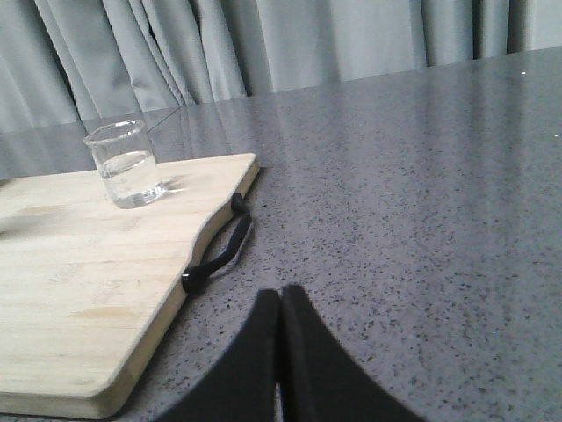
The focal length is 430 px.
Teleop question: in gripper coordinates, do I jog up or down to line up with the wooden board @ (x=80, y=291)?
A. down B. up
A
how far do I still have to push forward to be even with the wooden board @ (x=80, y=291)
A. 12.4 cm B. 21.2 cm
A
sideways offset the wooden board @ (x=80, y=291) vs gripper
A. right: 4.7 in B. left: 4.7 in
B
